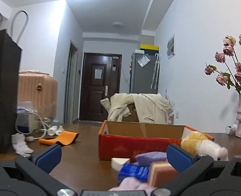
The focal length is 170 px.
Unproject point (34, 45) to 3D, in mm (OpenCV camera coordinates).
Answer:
(-1655, -1033, 2767)

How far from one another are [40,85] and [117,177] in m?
0.539

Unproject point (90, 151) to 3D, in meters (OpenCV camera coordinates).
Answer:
(-0.089, 0.158, 0.469)

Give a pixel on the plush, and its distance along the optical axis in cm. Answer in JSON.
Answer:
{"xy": [204, 145], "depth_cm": 30.6}

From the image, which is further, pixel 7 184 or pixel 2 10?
pixel 2 10

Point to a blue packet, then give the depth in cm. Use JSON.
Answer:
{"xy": [133, 172], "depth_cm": 30.5}

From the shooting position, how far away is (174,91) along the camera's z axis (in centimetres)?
230.8

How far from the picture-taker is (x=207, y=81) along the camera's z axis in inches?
54.17

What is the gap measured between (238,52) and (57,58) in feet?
9.533

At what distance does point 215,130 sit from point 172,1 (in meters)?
2.284

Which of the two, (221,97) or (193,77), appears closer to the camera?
(221,97)

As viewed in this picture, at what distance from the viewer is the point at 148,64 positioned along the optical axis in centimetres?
331.2

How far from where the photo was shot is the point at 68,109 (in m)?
4.133

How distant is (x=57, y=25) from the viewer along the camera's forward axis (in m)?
2.795

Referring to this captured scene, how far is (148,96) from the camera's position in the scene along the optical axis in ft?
4.641

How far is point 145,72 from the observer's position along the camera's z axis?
332.1 centimetres

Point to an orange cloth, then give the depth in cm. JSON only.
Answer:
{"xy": [62, 137], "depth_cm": 52.9}

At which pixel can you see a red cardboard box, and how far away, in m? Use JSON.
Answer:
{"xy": [126, 145], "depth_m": 0.410}

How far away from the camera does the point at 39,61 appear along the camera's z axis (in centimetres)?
278.2

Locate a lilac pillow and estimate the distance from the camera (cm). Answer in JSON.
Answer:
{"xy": [152, 157], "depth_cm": 32.9}

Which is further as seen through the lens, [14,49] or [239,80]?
[239,80]

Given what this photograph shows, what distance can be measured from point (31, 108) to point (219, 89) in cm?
129.6
